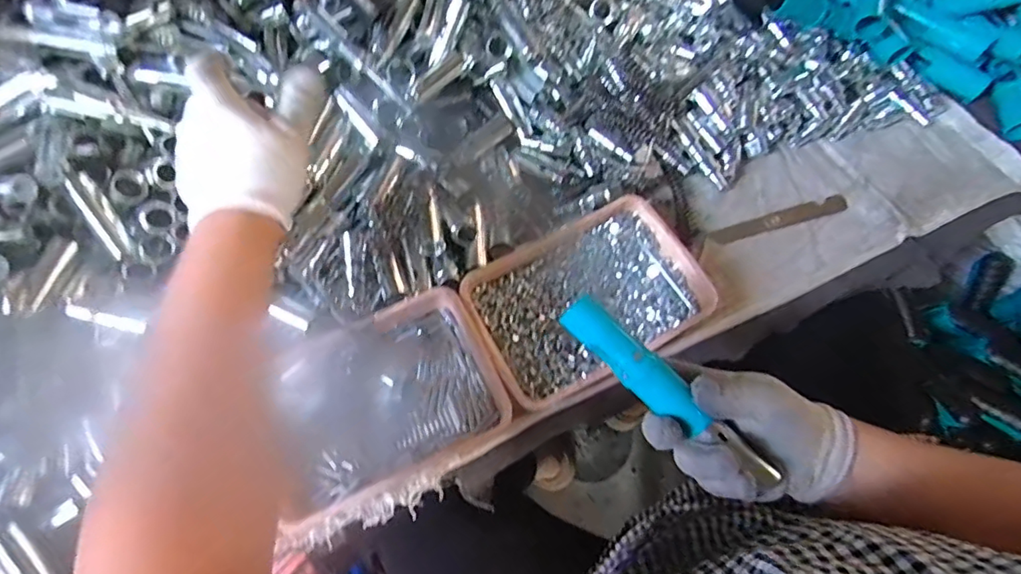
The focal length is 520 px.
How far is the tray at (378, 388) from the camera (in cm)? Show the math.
Opposite edges: (283, 444), (485, 349)
Physical size ≈ 19.1 cm
Size in the image = √((485 − 283)² + (444 − 349)²) = 223 px
Distance = focal length × physical size / size in the image = 520 × 19.1 / 223 = 44.5 cm
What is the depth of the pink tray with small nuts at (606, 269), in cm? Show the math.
Opposite edges: (492, 354), (690, 252)
Physical size ≈ 20.4 cm
Size in the image = √((690 − 492)² + (354 − 252)²) = 223 px
Distance = focal length × physical size / size in the image = 520 × 20.4 / 223 = 47.6 cm
